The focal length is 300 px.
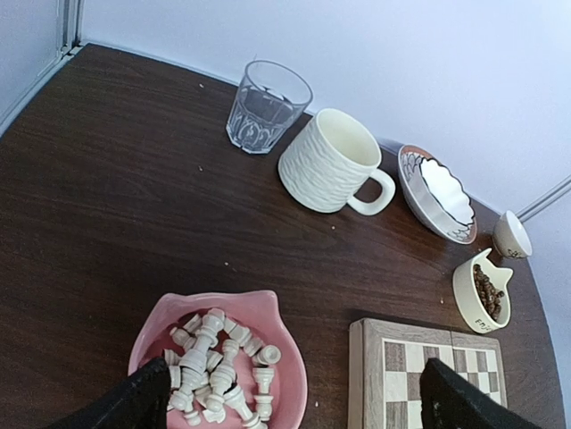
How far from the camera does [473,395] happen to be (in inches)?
2.52

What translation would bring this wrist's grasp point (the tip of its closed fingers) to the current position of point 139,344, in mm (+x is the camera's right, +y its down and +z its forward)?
(-99, 24, 71)

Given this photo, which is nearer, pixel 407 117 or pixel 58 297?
pixel 58 297

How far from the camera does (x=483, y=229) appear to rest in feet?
1.937

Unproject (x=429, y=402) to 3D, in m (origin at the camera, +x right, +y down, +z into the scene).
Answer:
(0.046, 0.061, 0.083)

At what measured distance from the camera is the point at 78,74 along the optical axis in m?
0.292

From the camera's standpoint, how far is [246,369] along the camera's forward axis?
21.4 cm

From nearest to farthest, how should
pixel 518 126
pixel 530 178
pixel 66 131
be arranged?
pixel 66 131, pixel 518 126, pixel 530 178

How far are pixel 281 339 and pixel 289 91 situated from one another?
273mm

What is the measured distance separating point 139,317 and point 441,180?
518 millimetres

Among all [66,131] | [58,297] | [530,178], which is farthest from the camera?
[530,178]

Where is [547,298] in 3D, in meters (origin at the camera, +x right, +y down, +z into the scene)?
(0.724, 0.214, 0.630)

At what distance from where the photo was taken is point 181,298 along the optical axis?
0.186 metres

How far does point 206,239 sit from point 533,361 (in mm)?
675

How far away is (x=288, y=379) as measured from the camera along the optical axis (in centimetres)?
21.0

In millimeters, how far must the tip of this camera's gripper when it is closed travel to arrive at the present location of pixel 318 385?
181

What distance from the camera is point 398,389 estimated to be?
0.252 meters

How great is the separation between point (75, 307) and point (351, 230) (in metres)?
0.311

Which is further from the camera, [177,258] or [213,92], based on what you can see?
[213,92]

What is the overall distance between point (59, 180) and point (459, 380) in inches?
12.71

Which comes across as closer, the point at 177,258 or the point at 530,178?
the point at 177,258

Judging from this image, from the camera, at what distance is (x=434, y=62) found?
16.17 inches

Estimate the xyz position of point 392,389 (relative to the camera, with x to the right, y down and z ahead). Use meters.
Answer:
(0.095, 0.159, 0.249)

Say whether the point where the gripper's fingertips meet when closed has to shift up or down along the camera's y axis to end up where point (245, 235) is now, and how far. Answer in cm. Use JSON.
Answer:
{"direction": "up", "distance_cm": 4.2}

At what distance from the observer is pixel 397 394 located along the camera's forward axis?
248mm

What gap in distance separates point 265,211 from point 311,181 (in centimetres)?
5.9

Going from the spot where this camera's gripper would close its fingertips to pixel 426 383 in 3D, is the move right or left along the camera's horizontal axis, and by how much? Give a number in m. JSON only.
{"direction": "right", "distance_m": 0.045}
